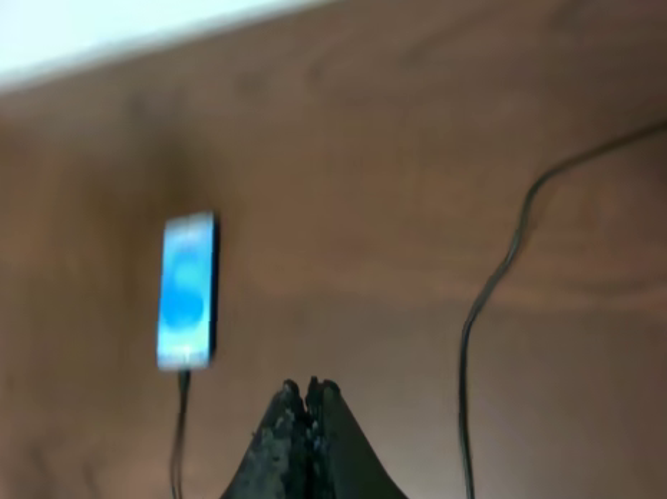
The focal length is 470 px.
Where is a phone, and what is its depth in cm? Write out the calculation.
Location: (191, 231)
Edges: (184, 368), (191, 215)
Apparent size = √((191 − 184)² + (368 − 215)²) = 153 px
Real size ≈ 17.3 cm
Distance = focal length × real size / apparent size = 470 × 17.3 / 153 = 53.1 cm
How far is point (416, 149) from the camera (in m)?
0.44
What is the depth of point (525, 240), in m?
0.37
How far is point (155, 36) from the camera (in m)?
0.65
